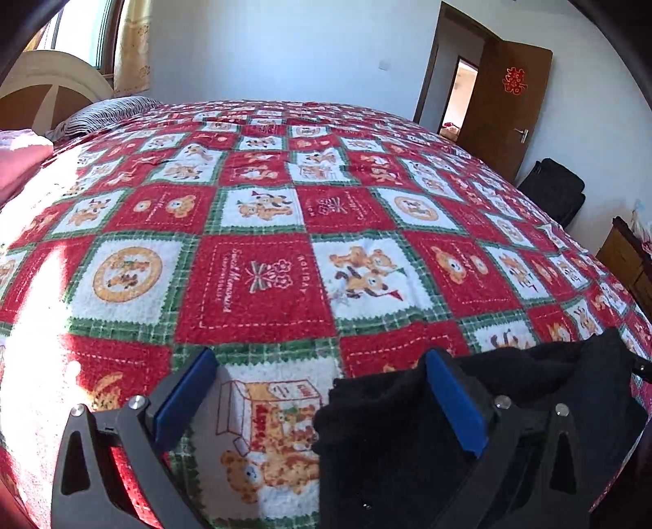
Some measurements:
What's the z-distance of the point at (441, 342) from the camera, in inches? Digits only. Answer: 5.3
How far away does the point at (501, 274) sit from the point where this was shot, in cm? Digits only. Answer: 19.7
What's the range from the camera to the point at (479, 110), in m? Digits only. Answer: 1.872
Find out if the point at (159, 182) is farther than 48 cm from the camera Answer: no
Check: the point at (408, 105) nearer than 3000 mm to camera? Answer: yes
